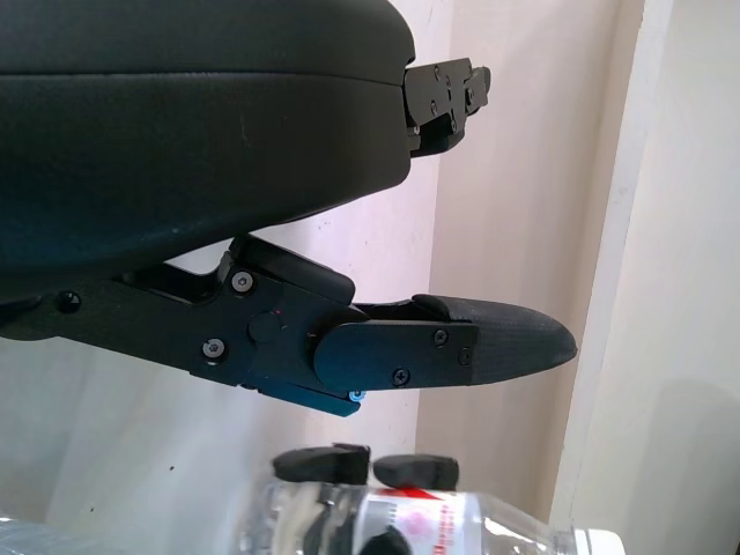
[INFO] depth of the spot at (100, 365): 0.161 m
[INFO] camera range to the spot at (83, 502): 0.159 m
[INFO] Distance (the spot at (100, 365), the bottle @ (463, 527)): 0.166 m
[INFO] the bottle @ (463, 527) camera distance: 0.203 m
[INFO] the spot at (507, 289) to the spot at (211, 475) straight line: 0.476 m
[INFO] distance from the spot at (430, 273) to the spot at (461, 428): 0.223 m
